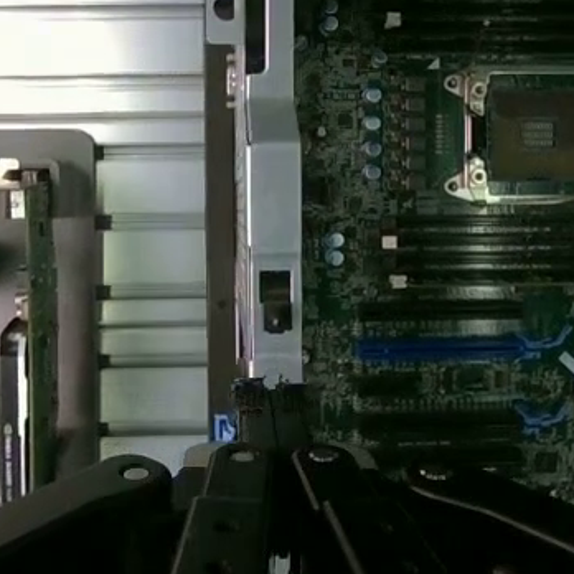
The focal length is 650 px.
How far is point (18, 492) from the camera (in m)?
0.293
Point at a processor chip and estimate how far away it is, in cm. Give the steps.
Pixel: (538, 127)
Edge pixels: (539, 89), (539, 180)
Apparent span = 180 - 89 = 91 px
Real span ≈ 4.9 cm
Distance from the camera = focal length * real span / apparent span = 650 * 4.9 / 91 = 35.0 cm
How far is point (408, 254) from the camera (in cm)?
34.9
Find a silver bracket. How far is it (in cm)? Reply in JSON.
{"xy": [226, 17], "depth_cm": 21.9}
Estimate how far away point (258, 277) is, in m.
0.203
